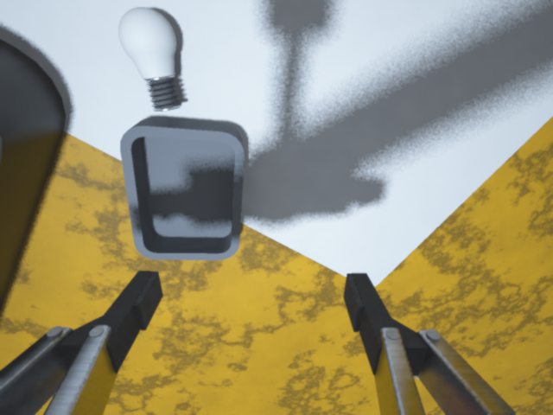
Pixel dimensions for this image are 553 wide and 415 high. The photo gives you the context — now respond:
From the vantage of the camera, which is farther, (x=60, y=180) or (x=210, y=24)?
(x=60, y=180)

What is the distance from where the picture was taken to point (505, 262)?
285 mm

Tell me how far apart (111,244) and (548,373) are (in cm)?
58.7

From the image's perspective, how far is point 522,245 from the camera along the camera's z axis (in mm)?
277

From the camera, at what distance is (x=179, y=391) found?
31.3 cm

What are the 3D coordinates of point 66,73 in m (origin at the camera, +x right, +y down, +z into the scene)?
(-0.118, -0.076, 0.161)

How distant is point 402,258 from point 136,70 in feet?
0.834

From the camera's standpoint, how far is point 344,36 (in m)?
0.171

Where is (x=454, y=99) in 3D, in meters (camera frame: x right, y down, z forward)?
(0.124, -0.075, 0.198)

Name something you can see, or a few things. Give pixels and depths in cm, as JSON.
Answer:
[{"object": "tray", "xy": [184, 188], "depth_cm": 19.9}, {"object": "bulb", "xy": [151, 54], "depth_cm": 14.1}]

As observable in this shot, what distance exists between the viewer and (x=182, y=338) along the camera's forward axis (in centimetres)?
27.5

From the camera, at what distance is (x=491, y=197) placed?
0.800 ft

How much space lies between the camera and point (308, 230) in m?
0.234

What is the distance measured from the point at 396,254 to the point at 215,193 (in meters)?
0.171

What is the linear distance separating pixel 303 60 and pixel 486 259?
0.848 ft

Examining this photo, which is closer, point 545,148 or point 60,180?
point 60,180

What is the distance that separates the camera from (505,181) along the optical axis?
23.8cm

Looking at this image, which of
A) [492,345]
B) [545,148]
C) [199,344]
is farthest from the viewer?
[492,345]
